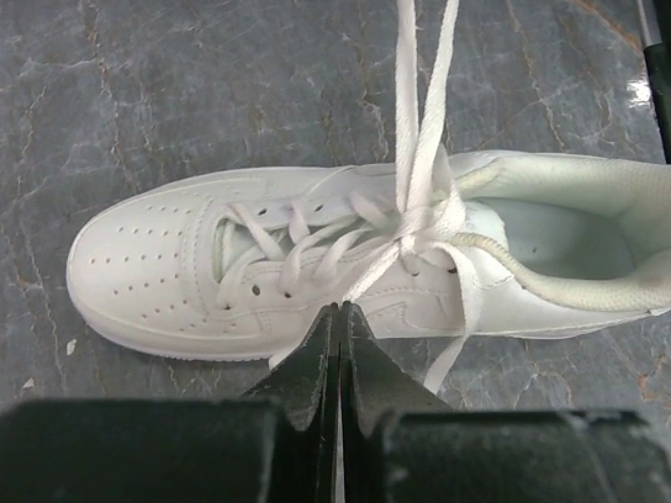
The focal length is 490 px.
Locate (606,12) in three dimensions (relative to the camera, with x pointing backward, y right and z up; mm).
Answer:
(-317, 181, 160)

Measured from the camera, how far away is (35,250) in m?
0.269

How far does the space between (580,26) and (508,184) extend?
196mm

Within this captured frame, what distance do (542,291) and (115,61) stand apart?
0.904 feet

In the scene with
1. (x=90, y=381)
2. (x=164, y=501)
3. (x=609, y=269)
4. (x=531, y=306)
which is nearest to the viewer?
(x=164, y=501)

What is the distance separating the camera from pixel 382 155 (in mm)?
288

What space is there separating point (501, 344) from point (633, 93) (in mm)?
187

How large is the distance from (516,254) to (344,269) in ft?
0.366

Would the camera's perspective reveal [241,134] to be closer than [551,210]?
No

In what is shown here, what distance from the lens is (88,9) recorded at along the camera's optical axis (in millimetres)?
304

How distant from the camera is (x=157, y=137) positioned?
0.939ft

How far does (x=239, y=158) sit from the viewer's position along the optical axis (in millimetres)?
285

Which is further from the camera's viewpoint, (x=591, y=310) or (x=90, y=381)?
(x=90, y=381)

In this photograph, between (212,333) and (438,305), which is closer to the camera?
(438,305)

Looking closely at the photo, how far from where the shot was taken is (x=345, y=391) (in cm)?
8.8

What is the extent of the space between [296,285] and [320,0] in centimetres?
21.5

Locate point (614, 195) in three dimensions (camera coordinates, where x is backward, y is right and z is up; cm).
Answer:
(-19.6, 11.5, 2.3)

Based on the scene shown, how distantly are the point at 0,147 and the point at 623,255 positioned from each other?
0.339 metres

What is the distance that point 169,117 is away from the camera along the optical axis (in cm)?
28.9

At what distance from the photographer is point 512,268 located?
161 mm

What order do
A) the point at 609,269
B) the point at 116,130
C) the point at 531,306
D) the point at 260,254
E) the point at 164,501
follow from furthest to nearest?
the point at 116,130 → the point at 609,269 → the point at 260,254 → the point at 531,306 → the point at 164,501

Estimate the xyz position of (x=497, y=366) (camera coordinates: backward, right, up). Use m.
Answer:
(-0.263, 0.089, -0.063)

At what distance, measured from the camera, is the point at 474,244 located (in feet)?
0.515
